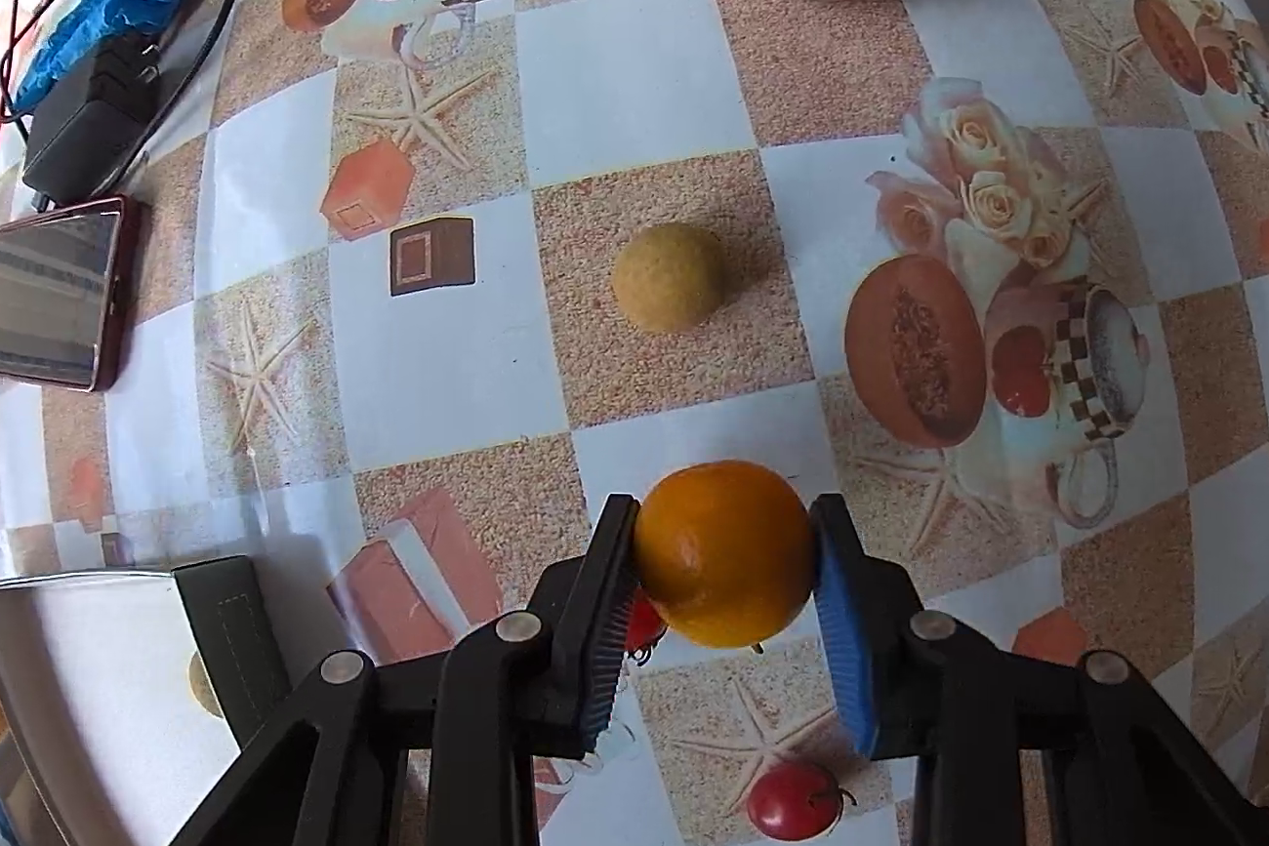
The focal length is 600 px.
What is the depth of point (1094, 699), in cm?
5.4
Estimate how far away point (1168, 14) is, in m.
0.18
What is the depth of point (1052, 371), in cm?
15.3
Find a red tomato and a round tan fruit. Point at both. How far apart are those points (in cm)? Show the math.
Red tomato: pixel (792, 798), depth ~ 11.6 cm
Round tan fruit: pixel (665, 277), depth ~ 12.6 cm
Difference in the image plane ~ 12.7 cm
Depth difference = 12.6 - 11.6 = 1.0 cm
Total distance = sqrt(difference in the image plane**2 + depth difference**2) = sqrt(12.7**2 + 1.0**2) = 12.7 cm
